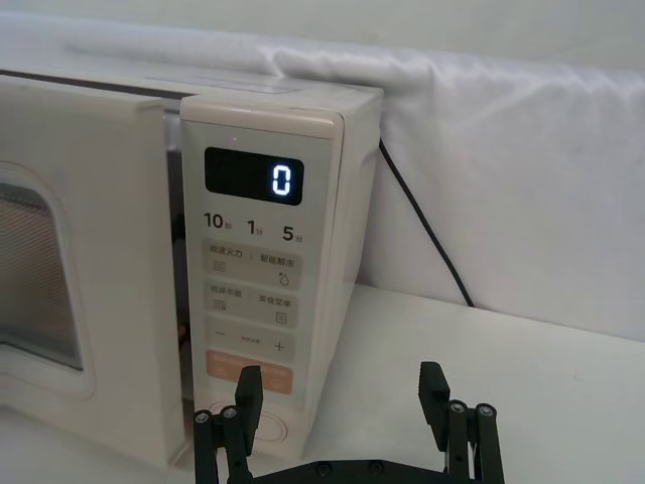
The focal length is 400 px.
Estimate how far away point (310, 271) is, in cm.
21.7
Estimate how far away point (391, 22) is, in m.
0.517
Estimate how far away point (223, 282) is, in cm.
23.2
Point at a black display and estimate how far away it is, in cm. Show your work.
Pixel: (240, 173)
Edge pixels: (205, 168), (303, 183)
Span in the image = √((303 − 205)² + (183 − 168)²) = 99 px
Physical span ≈ 5.2 cm
Distance from the camera = focal length × physical span ÷ span in the image = 400 × 5.2 ÷ 99 = 21.0 cm
